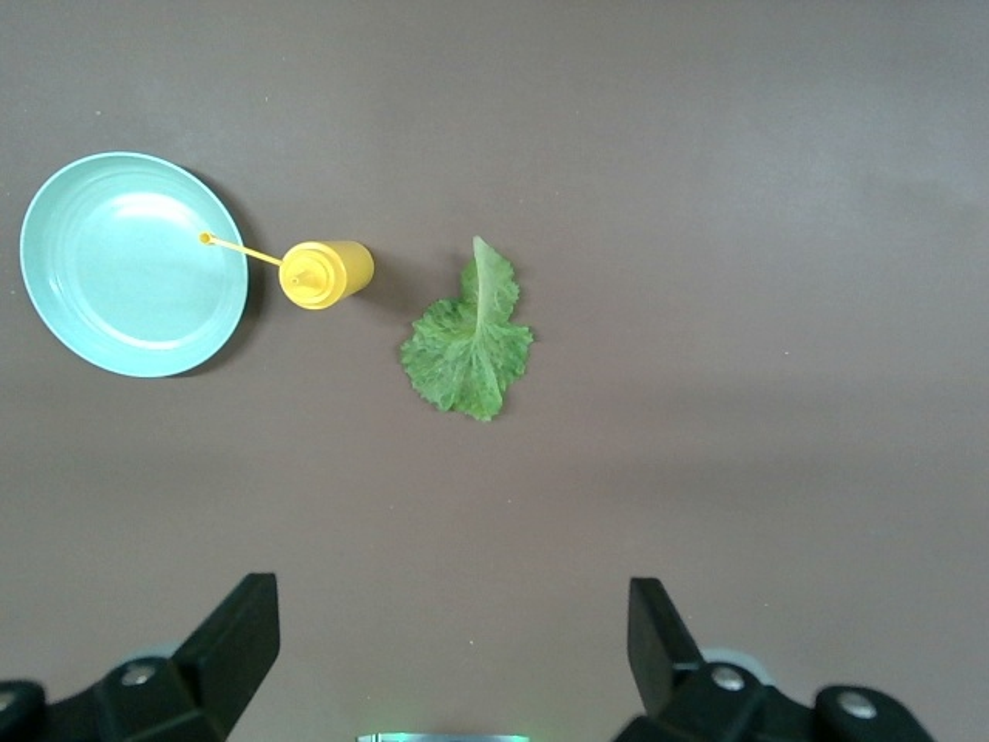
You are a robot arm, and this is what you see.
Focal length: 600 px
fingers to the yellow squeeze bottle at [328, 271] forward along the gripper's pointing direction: 27 cm
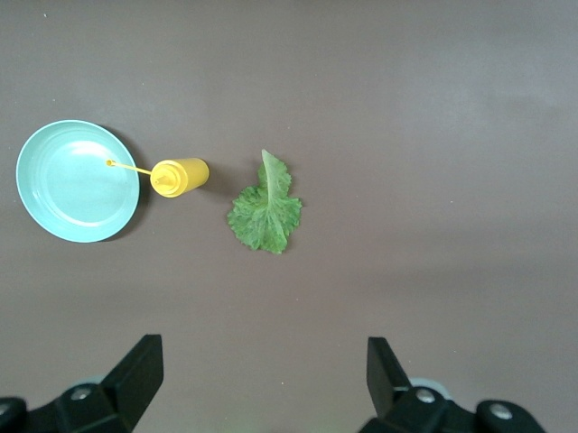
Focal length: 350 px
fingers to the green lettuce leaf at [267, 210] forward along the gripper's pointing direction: 42 cm
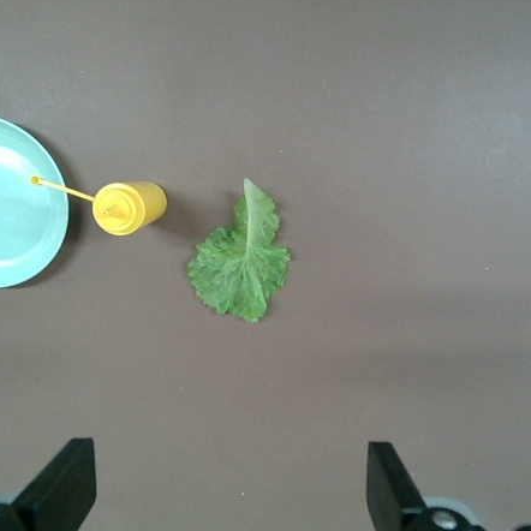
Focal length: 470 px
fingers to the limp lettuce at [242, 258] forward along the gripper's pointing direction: 41 cm
